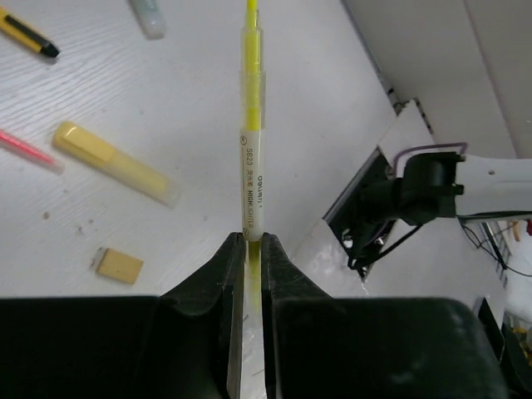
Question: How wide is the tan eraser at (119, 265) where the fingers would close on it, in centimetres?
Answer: 2.4 centimetres

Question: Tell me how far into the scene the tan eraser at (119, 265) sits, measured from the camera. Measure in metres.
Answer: 0.282 metres

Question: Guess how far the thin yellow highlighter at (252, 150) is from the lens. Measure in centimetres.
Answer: 12.6 centimetres

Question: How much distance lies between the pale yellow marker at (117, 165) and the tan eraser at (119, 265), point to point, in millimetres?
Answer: 90 millimetres

